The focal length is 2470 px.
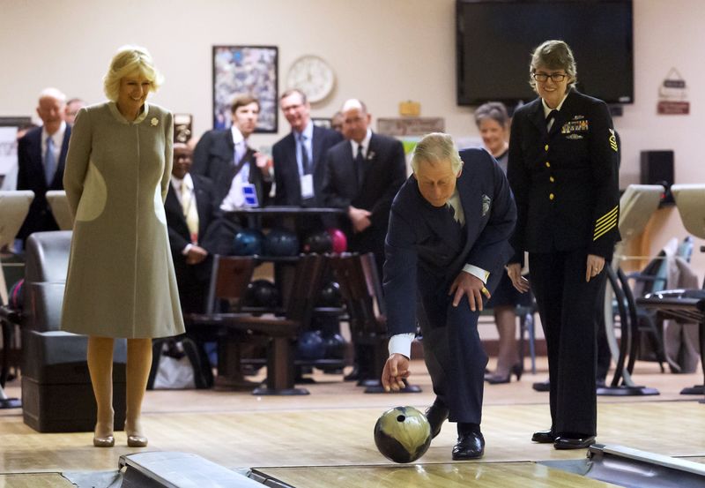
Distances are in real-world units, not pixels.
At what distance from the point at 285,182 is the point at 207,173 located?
1.67 feet

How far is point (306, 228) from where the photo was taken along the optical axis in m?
15.3

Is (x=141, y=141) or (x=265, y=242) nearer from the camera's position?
(x=141, y=141)

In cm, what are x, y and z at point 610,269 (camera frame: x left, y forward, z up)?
(-142, 1360, -14)

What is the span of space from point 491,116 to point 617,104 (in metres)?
7.07

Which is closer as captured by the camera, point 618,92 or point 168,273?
point 168,273

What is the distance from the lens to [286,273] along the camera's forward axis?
49.9 ft

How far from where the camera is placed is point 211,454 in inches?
352

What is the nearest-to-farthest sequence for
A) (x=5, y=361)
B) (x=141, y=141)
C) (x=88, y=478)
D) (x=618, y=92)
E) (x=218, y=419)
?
(x=88, y=478) → (x=141, y=141) → (x=218, y=419) → (x=5, y=361) → (x=618, y=92)

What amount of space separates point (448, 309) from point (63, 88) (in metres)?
12.0

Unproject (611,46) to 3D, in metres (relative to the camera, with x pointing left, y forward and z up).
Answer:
(-2.23, 21.37, 1.70)

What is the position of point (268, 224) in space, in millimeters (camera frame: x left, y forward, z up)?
(529, 15547, 122)

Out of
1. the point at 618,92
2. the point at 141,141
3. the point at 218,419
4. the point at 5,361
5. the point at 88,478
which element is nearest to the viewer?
the point at 88,478

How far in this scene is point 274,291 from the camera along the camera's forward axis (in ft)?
50.3

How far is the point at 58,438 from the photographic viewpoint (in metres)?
10.2

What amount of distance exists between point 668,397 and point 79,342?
387 cm

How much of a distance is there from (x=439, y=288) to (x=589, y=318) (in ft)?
2.14

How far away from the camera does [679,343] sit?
17562 mm

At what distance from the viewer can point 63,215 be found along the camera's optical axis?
44.0 ft

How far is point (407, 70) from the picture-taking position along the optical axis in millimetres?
21094

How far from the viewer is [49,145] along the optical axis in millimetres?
15172

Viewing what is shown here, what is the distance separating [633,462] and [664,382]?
780cm

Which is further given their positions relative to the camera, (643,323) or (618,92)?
(618,92)
